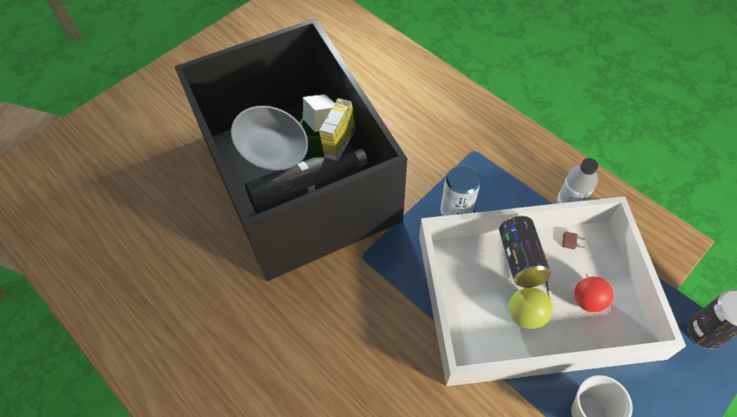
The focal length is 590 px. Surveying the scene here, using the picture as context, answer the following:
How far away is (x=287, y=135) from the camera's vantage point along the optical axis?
113.4cm

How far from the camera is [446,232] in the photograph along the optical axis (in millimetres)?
1156

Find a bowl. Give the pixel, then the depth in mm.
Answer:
[269, 138], 1118 mm

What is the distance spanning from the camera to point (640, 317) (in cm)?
108.7

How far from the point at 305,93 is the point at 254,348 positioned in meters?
0.596

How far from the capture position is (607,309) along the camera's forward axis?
1.096 m

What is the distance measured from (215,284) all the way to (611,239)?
2.590 ft

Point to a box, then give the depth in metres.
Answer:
[316,110], 1.130 metres

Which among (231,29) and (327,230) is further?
(231,29)

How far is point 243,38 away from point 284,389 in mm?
898

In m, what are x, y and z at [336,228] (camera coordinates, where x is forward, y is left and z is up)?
(1.101, 0.060, -0.038)

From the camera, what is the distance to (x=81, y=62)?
7.742ft

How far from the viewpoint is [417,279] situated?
1138mm

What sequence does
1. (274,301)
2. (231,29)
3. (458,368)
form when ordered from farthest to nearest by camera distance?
1. (231,29)
2. (274,301)
3. (458,368)

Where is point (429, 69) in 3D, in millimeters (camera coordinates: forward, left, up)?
(1427, -149, 337)

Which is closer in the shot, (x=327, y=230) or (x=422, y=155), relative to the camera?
(x=327, y=230)

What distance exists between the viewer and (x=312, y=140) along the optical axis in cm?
119.7

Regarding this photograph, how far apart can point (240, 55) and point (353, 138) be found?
0.946 ft

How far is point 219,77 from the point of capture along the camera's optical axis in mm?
1200

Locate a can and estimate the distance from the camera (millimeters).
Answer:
(524, 252), 1035 millimeters
